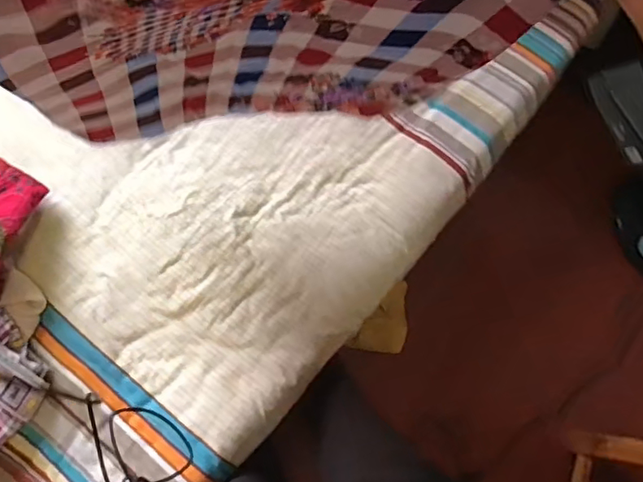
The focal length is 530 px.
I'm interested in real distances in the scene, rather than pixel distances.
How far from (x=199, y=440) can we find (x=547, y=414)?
34.18 inches

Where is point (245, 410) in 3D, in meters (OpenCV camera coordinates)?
(-0.130, 0.271, 0.892)

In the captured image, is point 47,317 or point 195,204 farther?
point 195,204

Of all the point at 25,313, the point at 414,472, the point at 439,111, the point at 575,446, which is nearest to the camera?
the point at 414,472

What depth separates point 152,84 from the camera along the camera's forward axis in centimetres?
65.6

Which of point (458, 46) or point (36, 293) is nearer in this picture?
point (458, 46)

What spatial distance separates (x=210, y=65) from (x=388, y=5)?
239mm

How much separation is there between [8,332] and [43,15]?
617 mm

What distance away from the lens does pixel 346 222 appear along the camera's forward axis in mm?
1018

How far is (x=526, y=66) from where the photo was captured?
114.0 cm

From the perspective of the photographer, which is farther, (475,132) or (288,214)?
(475,132)

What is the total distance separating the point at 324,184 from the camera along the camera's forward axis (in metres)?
1.03

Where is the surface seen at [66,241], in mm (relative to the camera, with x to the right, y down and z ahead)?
(-454, 3, 892)

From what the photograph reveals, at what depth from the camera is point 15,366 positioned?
0.79 metres

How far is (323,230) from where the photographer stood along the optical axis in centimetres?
100.7

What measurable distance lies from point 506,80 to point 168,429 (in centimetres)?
92.7

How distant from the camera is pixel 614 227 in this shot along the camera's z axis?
5.025ft

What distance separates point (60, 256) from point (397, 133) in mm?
673

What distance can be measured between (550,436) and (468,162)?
680 millimetres

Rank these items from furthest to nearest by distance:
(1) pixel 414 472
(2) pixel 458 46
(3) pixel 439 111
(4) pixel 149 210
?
(3) pixel 439 111, (4) pixel 149 210, (1) pixel 414 472, (2) pixel 458 46

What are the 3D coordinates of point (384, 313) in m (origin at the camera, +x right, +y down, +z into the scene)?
(0.141, 0.168, 1.354)

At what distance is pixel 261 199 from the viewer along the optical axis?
99.3cm

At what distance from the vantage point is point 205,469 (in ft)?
2.82
